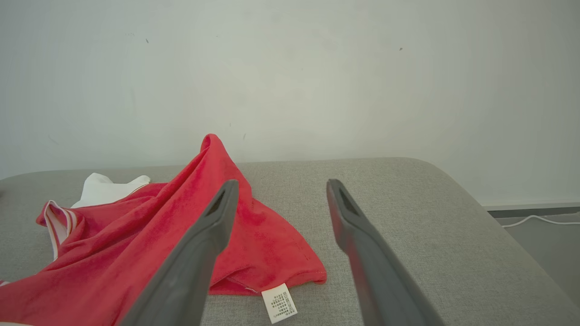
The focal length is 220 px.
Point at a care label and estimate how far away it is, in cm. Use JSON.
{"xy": [281, 307], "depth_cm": 20.6}
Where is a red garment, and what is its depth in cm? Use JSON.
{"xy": [125, 232], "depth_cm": 26.9}
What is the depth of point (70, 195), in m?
0.40
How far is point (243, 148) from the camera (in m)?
0.62
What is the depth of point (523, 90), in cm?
53.3
